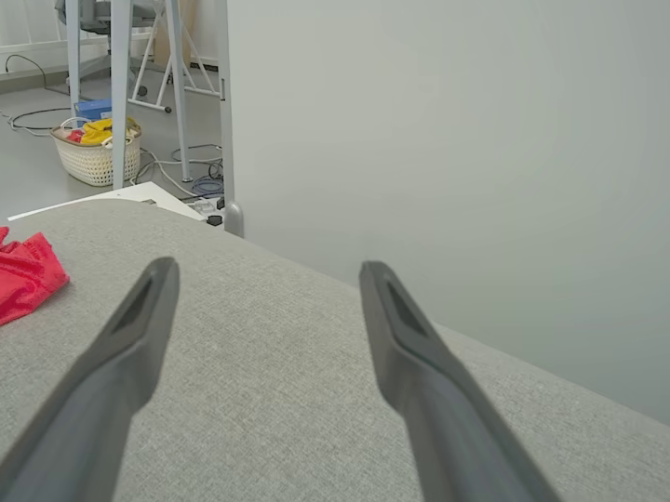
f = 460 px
camera proximity the surface at column 211, row 336 vs the pale wall @ column 543, row 131	The surface at column 211, row 336.
the surface at column 229, row 265 / the pale wall @ column 543, row 131 distance	32.2 cm.
depth of the surface at column 229, row 265	40.6 cm.
nearest pick (the surface at column 234, row 455, the surface at column 275, row 181)	The surface at column 234, row 455.
the surface at column 86, row 37/the surface at column 62, row 465 farther from lens	The surface at column 86, row 37.
sensor-to-surface at column 470, row 180 distance	52.4 cm.
